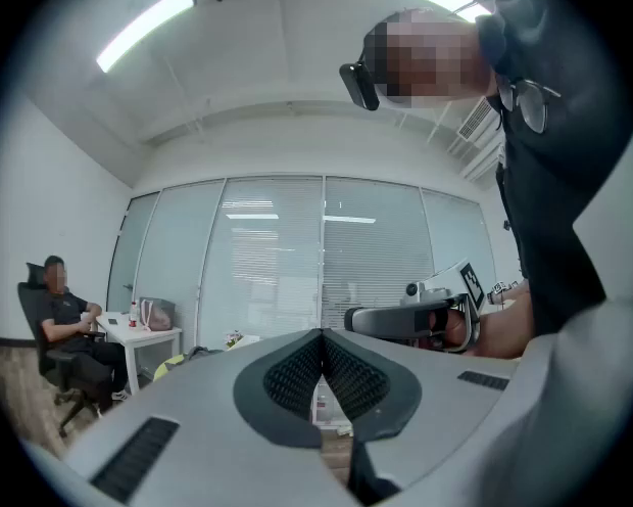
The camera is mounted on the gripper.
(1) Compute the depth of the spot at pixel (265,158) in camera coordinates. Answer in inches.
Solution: 60.6 inches
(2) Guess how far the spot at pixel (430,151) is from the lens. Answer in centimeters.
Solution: 163.2 centimeters
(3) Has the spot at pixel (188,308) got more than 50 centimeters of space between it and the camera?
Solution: yep
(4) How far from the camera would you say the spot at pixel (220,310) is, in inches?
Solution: 46.3 inches
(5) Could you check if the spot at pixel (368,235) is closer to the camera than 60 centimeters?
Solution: nope
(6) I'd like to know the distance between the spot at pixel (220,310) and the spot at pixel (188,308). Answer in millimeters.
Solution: 353 millimeters
